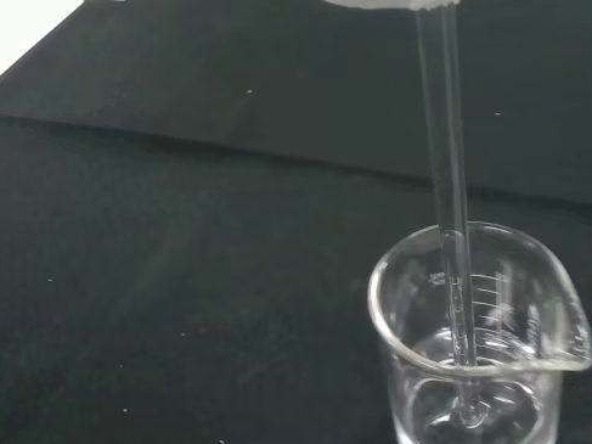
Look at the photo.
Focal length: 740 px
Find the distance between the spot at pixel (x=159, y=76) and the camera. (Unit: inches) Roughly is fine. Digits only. 23
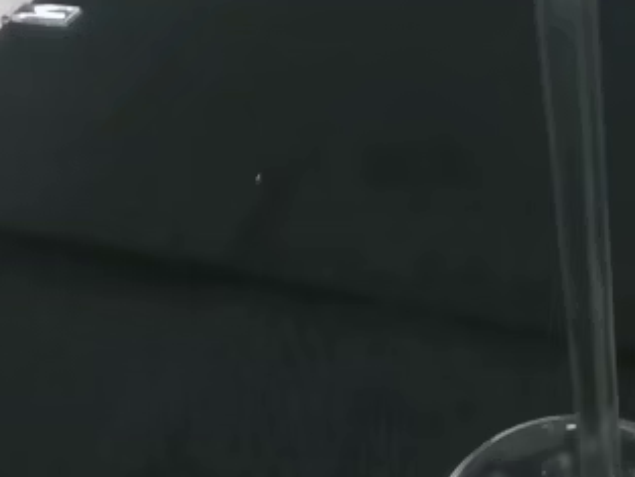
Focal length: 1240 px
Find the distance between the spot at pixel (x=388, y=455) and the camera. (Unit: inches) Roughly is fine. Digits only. 17
